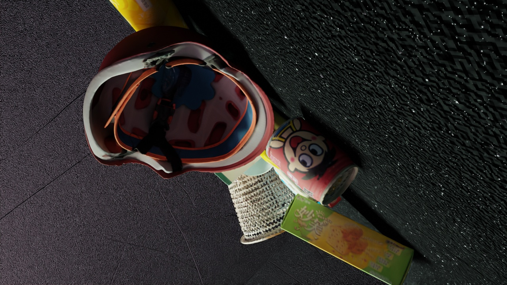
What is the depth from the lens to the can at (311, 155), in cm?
43.1
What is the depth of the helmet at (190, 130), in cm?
50.4
